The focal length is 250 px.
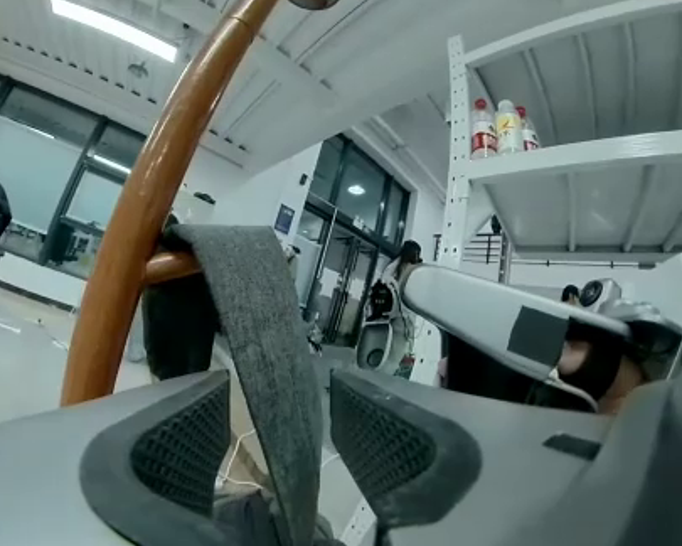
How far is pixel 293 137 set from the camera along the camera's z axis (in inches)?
100.95

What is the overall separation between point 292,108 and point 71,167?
9.703 ft

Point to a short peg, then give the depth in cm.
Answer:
(165, 267), 11.6 cm

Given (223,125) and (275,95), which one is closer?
(275,95)

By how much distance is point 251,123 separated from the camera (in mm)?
2622

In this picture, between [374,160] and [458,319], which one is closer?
[458,319]

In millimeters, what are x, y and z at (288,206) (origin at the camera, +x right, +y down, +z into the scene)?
(-763, -1001, 3667)

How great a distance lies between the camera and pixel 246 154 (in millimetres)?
3206

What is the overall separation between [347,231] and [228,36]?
4803 mm

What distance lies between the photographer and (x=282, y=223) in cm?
361.6

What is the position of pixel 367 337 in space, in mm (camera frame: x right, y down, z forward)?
(235, 549, 2176)

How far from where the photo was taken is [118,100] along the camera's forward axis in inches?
76.48

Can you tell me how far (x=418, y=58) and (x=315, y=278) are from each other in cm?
353.3

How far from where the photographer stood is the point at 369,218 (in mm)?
5194

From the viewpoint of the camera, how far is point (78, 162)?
6.504ft

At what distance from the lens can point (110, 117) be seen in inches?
82.38

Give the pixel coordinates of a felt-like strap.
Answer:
(258, 326)

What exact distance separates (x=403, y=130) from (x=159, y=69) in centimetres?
383.7

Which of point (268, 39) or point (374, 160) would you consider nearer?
point (268, 39)
